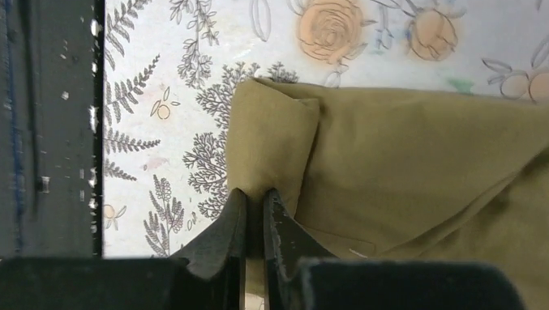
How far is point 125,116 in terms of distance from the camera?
184 mm

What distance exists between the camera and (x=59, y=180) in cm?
20.6

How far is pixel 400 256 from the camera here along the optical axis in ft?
0.502

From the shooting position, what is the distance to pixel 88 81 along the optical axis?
0.607 ft

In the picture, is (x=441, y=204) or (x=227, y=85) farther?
(x=227, y=85)

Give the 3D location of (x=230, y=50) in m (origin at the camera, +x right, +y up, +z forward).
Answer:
(-0.020, 0.048, 0.160)

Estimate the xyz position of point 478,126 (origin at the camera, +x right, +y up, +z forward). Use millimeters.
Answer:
(74, 10, 130)

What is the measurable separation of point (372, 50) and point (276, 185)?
68 mm

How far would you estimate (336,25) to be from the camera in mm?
146

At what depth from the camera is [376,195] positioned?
147 millimetres

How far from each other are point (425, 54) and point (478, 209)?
63mm

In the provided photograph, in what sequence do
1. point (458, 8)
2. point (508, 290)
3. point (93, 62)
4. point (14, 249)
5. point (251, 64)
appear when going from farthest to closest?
point (14, 249) → point (93, 62) → point (251, 64) → point (458, 8) → point (508, 290)

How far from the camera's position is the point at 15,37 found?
0.626ft

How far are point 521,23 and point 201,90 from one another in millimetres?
131

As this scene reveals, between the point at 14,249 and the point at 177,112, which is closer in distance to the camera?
the point at 177,112

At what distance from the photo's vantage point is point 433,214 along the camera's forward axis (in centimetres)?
14.3

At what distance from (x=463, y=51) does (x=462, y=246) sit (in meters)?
0.078

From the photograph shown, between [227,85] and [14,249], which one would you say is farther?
[14,249]

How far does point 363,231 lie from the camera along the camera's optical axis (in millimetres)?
154

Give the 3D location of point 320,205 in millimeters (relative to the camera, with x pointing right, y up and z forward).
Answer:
(20, -22, 157)

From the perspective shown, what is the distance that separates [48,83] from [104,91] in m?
0.039

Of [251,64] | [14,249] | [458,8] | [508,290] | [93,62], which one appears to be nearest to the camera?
[508,290]

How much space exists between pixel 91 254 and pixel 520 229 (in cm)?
22.4
